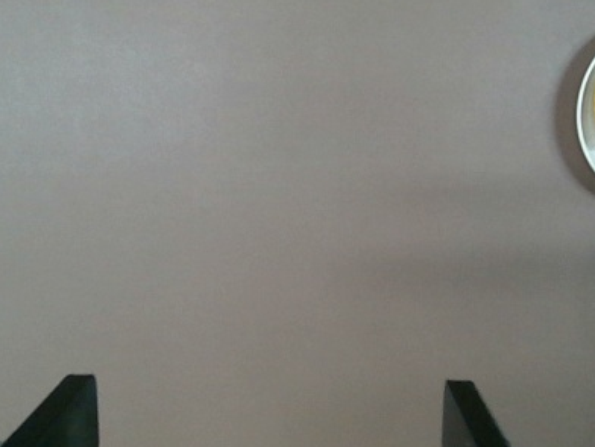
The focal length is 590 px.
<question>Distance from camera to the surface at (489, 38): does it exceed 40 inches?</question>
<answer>No.</answer>
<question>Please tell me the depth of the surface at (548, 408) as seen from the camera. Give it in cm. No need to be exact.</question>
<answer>65</answer>
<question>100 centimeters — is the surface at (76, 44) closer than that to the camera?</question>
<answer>Yes.</answer>
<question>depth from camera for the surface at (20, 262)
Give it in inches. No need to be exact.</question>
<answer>24</answer>
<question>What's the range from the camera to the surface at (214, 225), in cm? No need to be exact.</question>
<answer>62</answer>
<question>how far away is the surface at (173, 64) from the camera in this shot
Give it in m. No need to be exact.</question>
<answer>0.59</answer>
